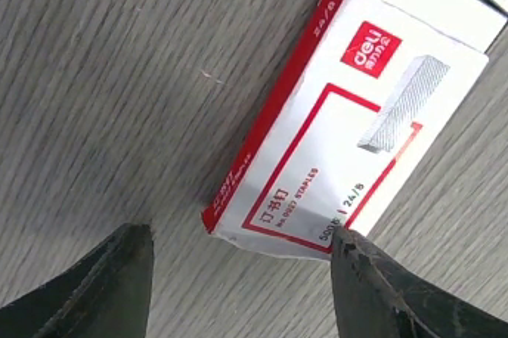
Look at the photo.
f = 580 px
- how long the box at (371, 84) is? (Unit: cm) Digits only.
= 6.6
